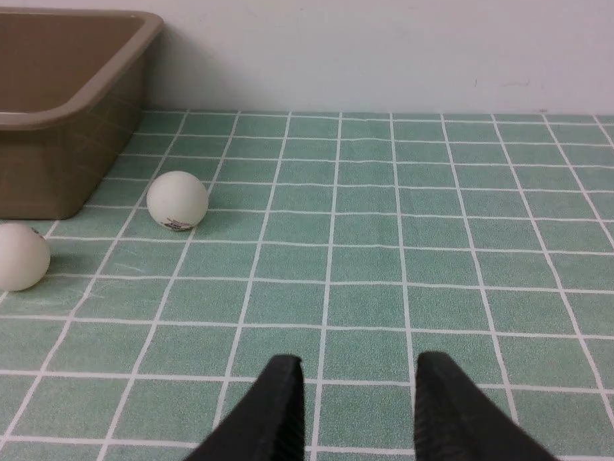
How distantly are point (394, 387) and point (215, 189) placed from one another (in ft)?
0.75

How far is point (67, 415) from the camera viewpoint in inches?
11.78

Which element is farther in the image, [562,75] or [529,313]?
[562,75]

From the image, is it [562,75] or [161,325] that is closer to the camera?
[161,325]

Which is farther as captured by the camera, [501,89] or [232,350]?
[501,89]

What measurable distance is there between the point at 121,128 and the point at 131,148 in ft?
0.09

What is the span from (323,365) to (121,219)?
0.20 m

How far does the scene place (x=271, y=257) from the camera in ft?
1.31

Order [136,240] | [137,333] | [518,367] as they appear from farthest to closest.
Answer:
1. [136,240]
2. [137,333]
3. [518,367]

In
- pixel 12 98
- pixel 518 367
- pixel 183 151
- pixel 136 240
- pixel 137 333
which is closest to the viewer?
pixel 518 367

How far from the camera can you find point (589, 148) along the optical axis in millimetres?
514

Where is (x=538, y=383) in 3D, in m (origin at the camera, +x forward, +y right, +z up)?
(0.304, 0.119, -0.079)

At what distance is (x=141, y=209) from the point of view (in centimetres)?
44.8

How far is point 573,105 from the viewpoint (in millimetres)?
566

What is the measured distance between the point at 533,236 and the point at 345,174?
0.15m

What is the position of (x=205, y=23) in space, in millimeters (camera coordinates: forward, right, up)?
(546, -90, 183)

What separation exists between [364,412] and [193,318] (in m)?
0.12

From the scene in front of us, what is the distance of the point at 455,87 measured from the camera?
56.3cm

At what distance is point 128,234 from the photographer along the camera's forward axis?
16.63 inches

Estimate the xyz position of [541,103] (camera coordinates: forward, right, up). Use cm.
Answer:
(56.7, 22.3, 12.1)

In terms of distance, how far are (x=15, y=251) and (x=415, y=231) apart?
24.9 cm

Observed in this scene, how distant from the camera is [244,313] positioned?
355 mm

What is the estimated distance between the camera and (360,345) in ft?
1.08
